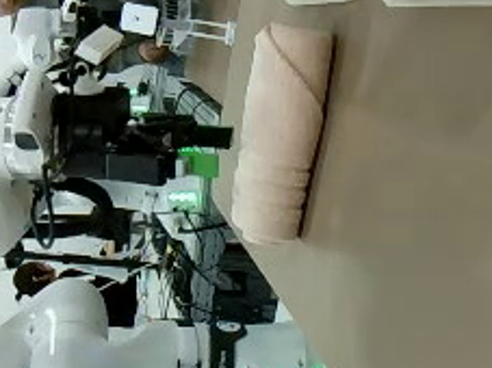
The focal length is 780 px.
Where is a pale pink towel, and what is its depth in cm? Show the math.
Position in the image: (282, 113)
Edges: (264, 244), (296, 28)
Size in pixels = √((296 - 264)² + (244 - 28)²) = 218 px
True size ≈ 21.4 cm
Depth = focal length · true size / size in pixels = 780 · 21.4 / 218 = 76.6 cm
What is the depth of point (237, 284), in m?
2.321
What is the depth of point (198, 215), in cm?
226.3
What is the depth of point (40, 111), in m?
0.711
